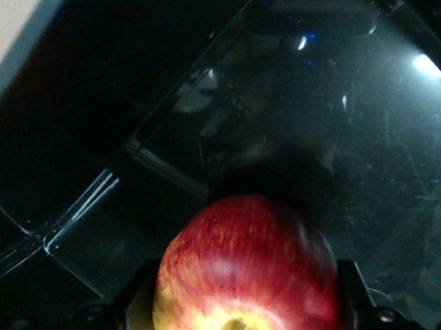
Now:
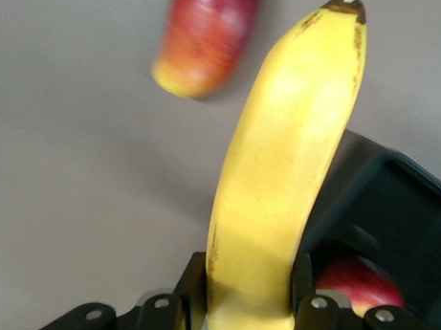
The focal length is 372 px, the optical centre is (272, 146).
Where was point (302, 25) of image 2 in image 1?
moved
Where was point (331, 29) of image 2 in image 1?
moved
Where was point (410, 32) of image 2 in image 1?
out of view
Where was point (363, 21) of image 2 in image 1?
moved
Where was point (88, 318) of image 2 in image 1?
on the gripper
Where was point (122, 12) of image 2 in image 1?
out of view
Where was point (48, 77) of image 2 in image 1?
out of view
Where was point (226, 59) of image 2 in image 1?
out of view
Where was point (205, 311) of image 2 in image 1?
on the gripper
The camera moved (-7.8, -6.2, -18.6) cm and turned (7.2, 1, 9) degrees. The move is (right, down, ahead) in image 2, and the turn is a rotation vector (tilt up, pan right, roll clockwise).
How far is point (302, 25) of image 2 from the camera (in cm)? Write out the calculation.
Match in image 1: it moved, so can't triangulate
Estimated depth ≈ 12.1 cm
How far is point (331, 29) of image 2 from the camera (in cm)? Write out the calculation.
Match in image 1: it moved, so can't triangulate
Estimated depth ≈ 11.6 cm
